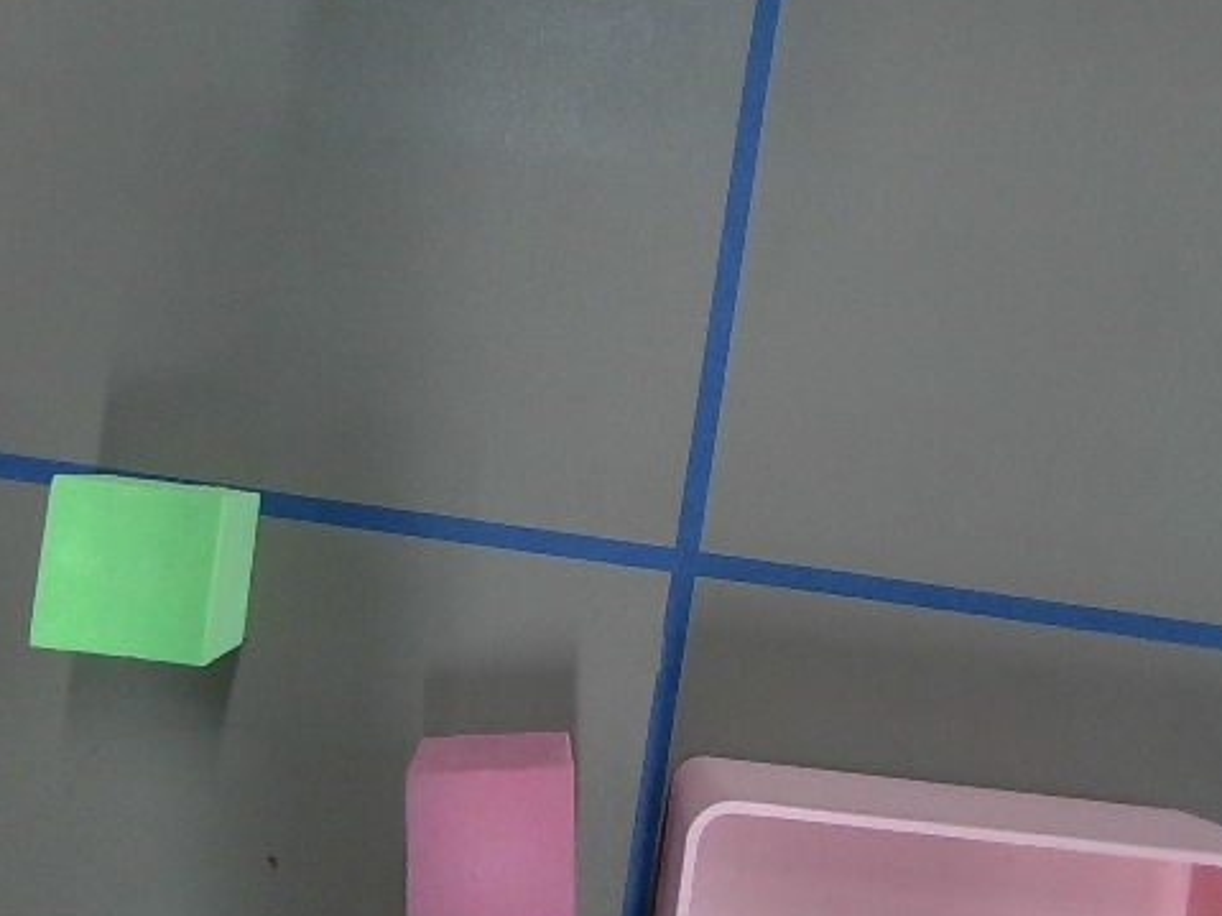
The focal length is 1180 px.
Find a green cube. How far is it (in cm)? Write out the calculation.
Location: (144, 557)
Endpoints: (41, 557), (249, 581)
Apparent size = sqrt((249 - 41)^2 + (581 - 557)^2) = 209 px
True size ≈ 7.5 cm
Distance from the camera = focal length * true size / apparent size = 1180 * 7.5 / 209 = 42.3 cm
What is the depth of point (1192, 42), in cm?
50.2
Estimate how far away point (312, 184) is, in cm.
47.6
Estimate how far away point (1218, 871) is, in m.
0.480
